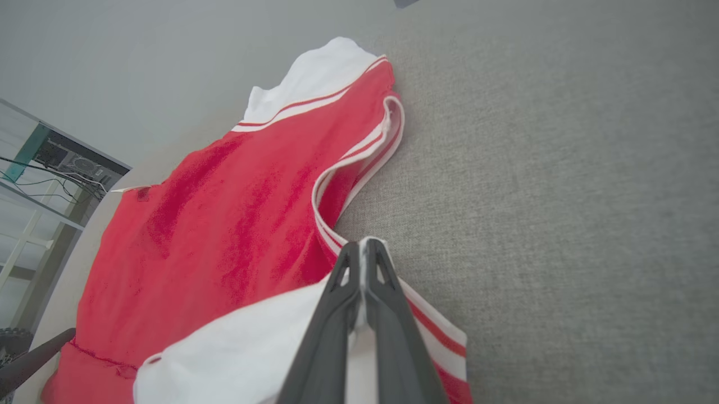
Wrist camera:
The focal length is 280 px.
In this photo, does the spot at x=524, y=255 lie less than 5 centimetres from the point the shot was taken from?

Nope.

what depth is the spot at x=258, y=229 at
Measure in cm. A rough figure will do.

The camera is 18 centimetres from the spot at x=258, y=229.

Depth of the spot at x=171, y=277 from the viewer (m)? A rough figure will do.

0.21 metres or so.

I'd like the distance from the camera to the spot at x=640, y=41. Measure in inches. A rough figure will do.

About 5 inches.

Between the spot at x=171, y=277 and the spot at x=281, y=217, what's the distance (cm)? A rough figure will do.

11 centimetres

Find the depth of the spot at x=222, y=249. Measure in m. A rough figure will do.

0.18 metres from the camera.

